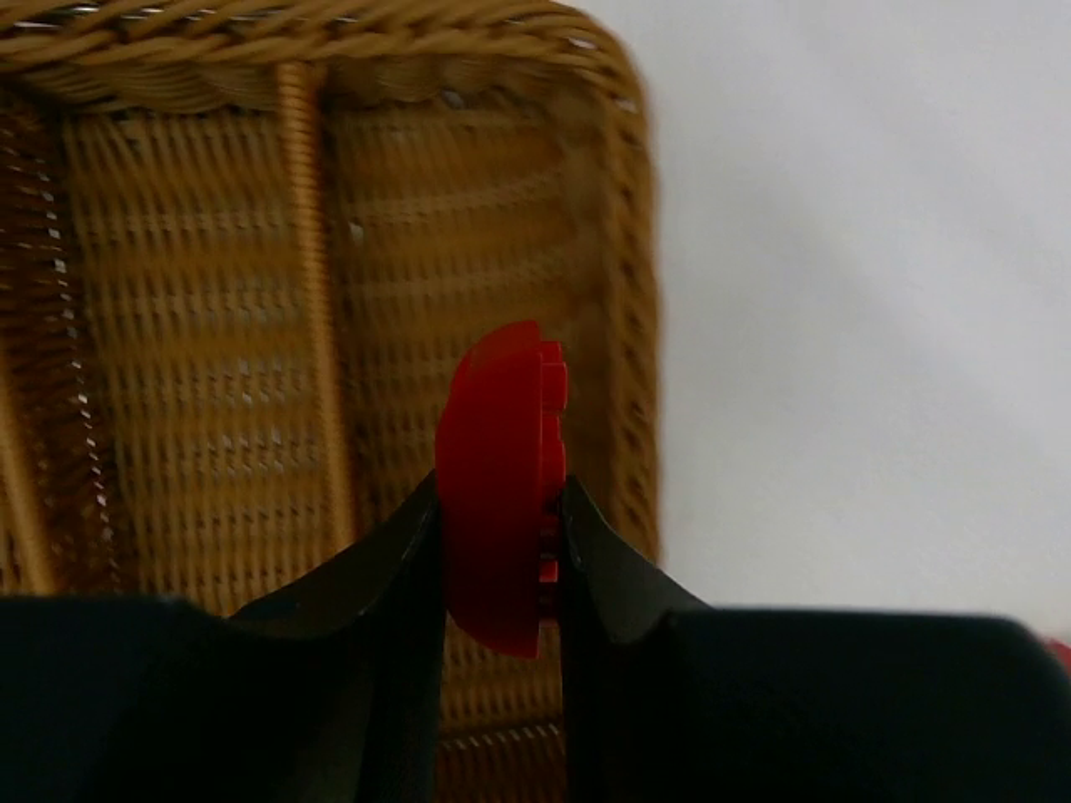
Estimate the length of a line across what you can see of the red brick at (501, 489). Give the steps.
Real size: about 2.4 cm
Edges: (439, 488), (561, 490)
Size in the image = sqrt((561 - 439)^2 + (490 - 488)^2) = 122 px
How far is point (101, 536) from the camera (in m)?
0.23
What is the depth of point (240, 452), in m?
0.24
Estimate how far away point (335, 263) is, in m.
0.23
